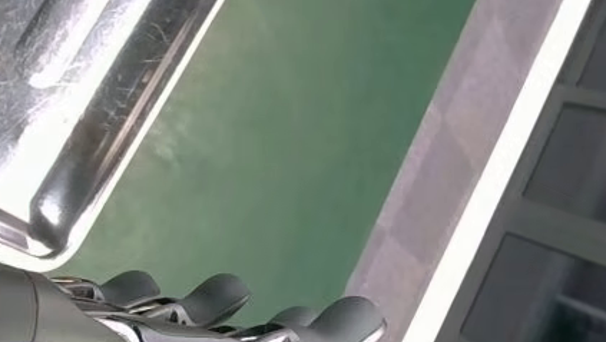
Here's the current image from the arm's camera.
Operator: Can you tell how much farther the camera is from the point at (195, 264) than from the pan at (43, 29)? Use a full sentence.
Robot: The camera's distance to the point at (195, 264) is greater than its distance to the pan at (43, 29) by 228 millimeters.
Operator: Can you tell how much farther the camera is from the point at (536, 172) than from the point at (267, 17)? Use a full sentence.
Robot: The camera's distance to the point at (536, 172) is greater than its distance to the point at (267, 17) by 2361 millimeters.
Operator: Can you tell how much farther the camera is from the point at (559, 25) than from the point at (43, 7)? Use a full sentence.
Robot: The camera's distance to the point at (559, 25) is greater than its distance to the point at (43, 7) by 2454 millimeters.
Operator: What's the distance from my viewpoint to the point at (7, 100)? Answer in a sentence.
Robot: The camera's distance to the point at (7, 100) comes out to 232 millimeters.
